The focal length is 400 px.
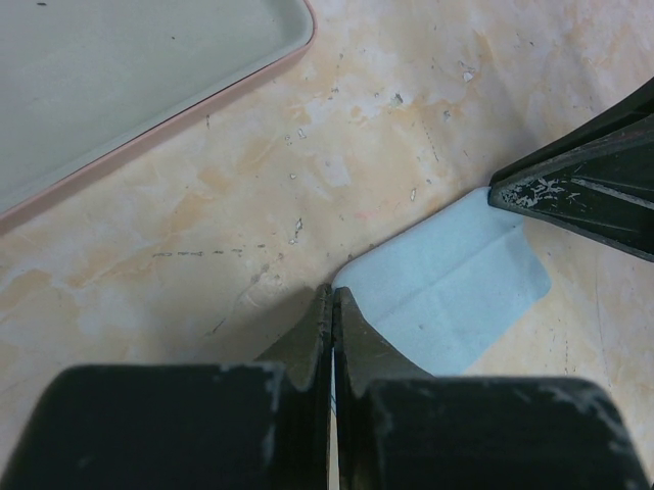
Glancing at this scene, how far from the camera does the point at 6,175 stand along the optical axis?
11.2 cm

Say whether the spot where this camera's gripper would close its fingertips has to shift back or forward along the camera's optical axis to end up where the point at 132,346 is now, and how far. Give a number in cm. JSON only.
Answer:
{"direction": "back", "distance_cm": 2.9}

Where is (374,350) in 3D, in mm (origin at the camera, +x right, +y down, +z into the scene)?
(9, 23, 87)

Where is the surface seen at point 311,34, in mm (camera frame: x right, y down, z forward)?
(-8, -83, 156)

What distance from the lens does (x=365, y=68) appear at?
0.183 metres

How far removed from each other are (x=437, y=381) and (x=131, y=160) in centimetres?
12.7

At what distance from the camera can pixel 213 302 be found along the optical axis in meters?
0.134

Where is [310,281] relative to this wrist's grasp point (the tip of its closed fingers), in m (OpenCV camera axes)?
(-0.009, -0.006, 0.003)

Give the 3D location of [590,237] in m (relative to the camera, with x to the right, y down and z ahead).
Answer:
(0.122, -0.004, 0.188)

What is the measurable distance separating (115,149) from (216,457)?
11.9 centimetres

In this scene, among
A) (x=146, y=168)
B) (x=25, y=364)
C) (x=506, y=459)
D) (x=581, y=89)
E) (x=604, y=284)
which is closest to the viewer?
(x=506, y=459)

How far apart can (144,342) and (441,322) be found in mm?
121

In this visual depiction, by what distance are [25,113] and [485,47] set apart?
227 millimetres

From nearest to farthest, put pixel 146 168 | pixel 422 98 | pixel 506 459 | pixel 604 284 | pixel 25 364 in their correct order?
pixel 506 459 < pixel 25 364 < pixel 146 168 < pixel 422 98 < pixel 604 284

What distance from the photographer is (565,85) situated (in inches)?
10.43

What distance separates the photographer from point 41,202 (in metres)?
0.114

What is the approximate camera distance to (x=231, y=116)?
148 mm

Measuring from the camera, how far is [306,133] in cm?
16.3

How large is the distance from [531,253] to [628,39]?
9.68 inches

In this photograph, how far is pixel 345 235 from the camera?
0.163 meters

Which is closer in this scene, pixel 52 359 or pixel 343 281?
pixel 52 359

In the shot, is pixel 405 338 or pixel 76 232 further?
pixel 405 338

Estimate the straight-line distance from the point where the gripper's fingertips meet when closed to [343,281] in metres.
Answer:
0.010

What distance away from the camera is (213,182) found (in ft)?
0.462

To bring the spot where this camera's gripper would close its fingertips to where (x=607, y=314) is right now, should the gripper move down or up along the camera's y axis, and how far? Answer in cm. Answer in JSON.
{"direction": "down", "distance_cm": 2.4}

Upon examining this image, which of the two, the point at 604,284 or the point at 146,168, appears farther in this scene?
the point at 604,284

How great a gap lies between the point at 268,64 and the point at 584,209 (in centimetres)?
15.4
